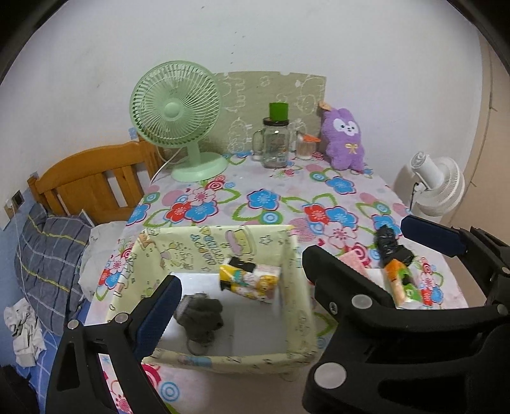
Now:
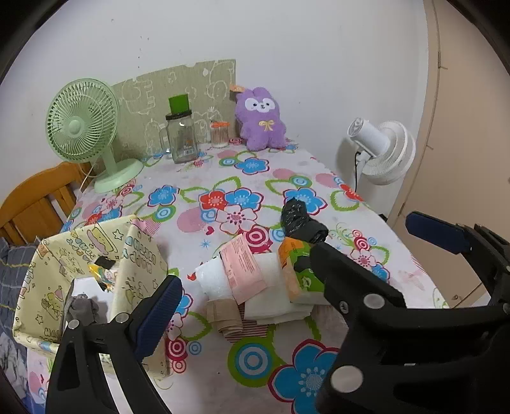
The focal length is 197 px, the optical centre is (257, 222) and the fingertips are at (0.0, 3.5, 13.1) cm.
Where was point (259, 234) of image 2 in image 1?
[360, 251]
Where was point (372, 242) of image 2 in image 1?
[433, 269]
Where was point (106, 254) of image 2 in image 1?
[239, 256]
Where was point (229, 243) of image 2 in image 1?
[343, 256]
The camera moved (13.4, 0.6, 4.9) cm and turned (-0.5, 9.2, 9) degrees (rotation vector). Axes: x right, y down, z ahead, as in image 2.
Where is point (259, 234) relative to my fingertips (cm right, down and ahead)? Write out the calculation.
Same point in image 1: (360, 251)
Lens distortion: too large to triangulate
Depth ≈ 29.0 cm
Right of the camera = (x - centre x) * depth / focal length = (259 - 257) * 29.0 / 197 = 0.3 cm
Down from the camera = (y - centre y) * depth / focal length = (234 - 222) * 29.0 / 197 = 1.8 cm
From the fingertips = (right, down, depth) - fingertips = (0.3, 1.8, 29.0) - (0.0, 3.5, 13.1) = (0.3, -1.7, 15.9) cm
Between the fingers? no
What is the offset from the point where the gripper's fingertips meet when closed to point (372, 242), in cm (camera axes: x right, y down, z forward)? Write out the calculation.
Same point in image 1: (433, 269)
Lens distortion: too large to triangulate
Depth ≈ 26.7 cm
Right of the camera ≈ 18.0 cm
Down from the camera ≈ 3.2 cm
From the fingertips = (right, down, depth) - fingertips = (18.0, 3.2, 26.7) - (0.0, 3.5, 13.1) = (18.0, -0.3, 13.6) cm
Between the fingers? no
